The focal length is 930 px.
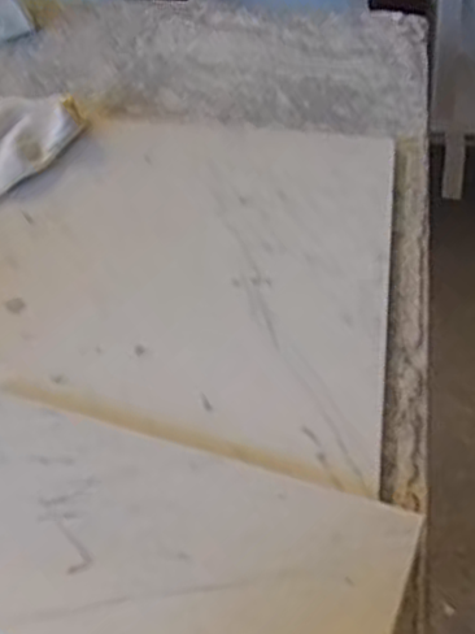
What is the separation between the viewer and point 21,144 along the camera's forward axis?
79.5cm

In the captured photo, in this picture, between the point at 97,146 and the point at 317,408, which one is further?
the point at 97,146

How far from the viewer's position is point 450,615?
135.9 centimetres

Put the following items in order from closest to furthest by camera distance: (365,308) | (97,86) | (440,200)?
(365,308)
(97,86)
(440,200)

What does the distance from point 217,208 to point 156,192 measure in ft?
0.18

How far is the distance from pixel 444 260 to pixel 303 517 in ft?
4.69

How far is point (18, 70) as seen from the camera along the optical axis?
931mm

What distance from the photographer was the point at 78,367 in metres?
0.65

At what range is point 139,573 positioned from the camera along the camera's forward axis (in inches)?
20.80

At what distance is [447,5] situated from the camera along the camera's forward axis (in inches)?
66.85

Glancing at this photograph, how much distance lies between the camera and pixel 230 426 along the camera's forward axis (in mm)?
611

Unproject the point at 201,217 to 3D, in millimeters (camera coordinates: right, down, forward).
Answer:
(-28, -80, 754)

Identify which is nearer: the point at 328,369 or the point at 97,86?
the point at 328,369

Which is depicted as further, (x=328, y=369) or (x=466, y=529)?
(x=466, y=529)

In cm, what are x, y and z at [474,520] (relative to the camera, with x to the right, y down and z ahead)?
(38.3, 32.9, 147.2)

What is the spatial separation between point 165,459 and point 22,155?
33.2 cm

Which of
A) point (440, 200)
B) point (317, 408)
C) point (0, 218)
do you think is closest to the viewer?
point (317, 408)

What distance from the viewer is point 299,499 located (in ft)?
1.82

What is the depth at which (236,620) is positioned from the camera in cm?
51.0

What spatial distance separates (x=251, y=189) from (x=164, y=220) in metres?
0.08

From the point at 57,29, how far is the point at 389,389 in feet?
1.86

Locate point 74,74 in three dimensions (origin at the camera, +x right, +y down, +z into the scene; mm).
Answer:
(-158, -236, 924)

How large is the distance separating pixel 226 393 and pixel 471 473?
1.02m
